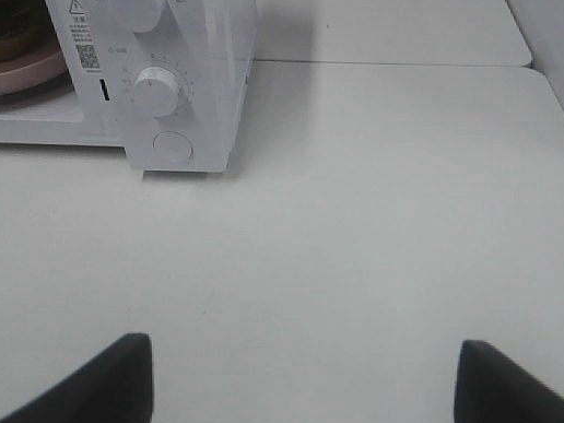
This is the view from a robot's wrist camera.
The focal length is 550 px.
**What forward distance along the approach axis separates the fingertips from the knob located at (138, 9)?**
About 32.8 cm.

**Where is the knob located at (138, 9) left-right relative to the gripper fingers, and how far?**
11.6 cm to the left.

